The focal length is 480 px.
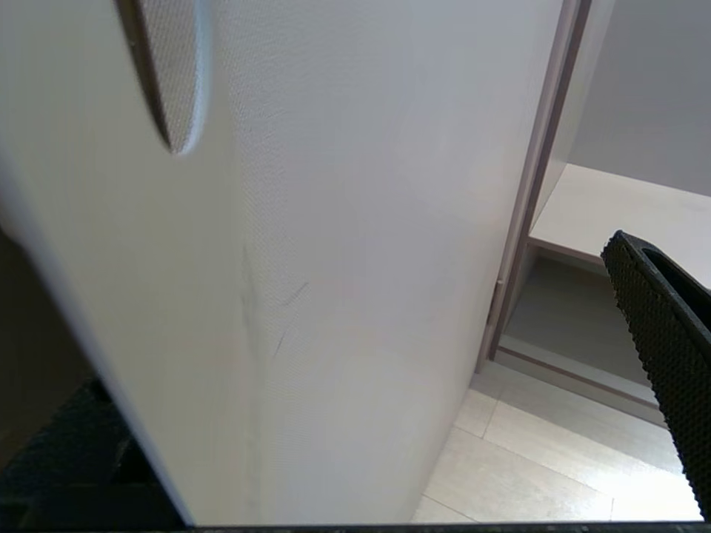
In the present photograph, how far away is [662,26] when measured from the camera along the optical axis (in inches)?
44.47

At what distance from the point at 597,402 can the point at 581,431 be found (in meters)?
0.107

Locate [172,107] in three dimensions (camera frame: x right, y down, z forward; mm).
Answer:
(-50, -43, 133)

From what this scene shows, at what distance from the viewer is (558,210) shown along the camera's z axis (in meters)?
1.146

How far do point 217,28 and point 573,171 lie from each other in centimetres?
136.2

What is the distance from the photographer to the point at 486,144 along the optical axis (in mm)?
539

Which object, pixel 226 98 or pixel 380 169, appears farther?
pixel 380 169

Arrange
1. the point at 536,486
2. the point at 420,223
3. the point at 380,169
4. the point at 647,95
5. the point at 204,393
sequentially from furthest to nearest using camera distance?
the point at 647,95, the point at 536,486, the point at 420,223, the point at 380,169, the point at 204,393

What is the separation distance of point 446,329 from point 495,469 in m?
0.541

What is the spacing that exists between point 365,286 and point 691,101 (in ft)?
4.154

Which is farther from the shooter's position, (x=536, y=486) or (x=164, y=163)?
(x=536, y=486)

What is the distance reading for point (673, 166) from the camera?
126.3cm

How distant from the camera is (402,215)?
1.159 feet

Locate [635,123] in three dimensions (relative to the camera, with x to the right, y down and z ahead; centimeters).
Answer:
(74.8, -38.5, 125.8)

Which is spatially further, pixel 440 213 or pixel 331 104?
pixel 440 213

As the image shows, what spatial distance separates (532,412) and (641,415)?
26.6 cm

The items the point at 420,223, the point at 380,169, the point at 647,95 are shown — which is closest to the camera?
the point at 380,169

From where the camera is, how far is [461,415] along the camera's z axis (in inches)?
44.80

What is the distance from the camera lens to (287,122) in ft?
0.634

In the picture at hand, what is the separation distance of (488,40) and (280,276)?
328 mm

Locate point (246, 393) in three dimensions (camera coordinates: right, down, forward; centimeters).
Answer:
(-5.0, 5.8, 22.3)

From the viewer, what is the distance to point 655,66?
1173 millimetres

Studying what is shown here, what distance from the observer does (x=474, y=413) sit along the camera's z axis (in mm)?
1141
